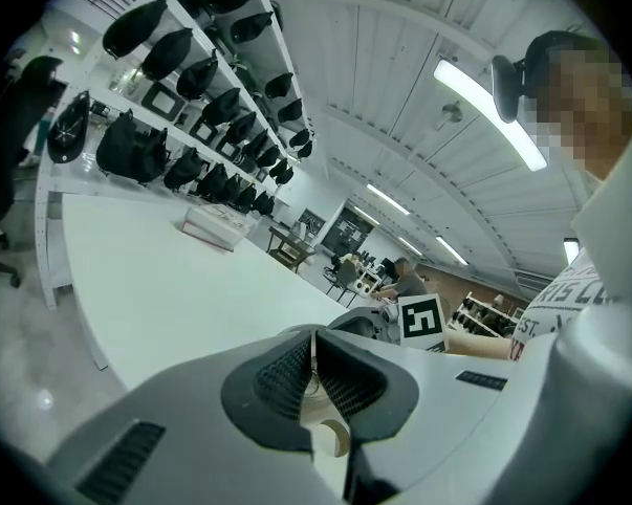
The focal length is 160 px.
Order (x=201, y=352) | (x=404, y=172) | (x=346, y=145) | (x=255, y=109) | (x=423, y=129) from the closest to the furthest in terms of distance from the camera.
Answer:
1. (x=201, y=352)
2. (x=255, y=109)
3. (x=423, y=129)
4. (x=404, y=172)
5. (x=346, y=145)

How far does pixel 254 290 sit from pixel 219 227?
213 millimetres

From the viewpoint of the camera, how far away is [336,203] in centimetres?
403.0

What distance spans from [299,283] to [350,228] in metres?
3.769

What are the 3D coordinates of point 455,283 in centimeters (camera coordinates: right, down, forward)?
(396.9, 87.1, 366.7)

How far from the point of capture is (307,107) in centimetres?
220.2

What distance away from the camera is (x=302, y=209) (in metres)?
4.147

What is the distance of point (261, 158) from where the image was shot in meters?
1.239

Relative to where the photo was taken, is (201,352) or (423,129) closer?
(201,352)

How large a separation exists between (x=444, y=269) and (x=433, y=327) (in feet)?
17.173

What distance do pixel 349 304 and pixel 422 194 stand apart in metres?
2.778

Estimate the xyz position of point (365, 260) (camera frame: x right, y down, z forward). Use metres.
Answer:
(1.353, 0.215, 4.262)

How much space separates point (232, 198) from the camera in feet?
3.678

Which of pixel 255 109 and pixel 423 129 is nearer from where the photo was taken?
pixel 255 109

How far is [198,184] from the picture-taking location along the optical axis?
2.807 ft

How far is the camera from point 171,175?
593mm

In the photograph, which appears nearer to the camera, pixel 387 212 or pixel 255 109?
pixel 255 109

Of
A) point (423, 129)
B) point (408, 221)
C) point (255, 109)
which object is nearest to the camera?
point (255, 109)

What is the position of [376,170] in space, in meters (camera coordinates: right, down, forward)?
(1.414, -1.903, 3.327)

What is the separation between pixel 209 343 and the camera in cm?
18.1

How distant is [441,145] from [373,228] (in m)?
2.721

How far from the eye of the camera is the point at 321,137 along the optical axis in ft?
9.738

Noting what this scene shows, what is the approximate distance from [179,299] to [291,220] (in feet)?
13.589
